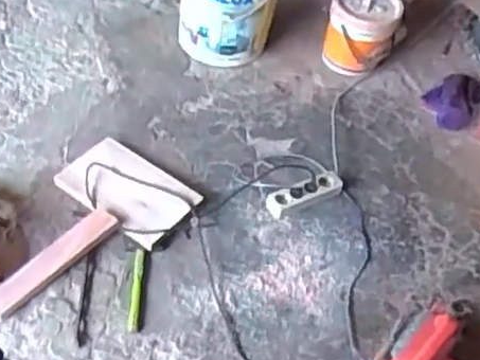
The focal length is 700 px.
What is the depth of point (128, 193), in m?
1.752
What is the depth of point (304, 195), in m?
1.776
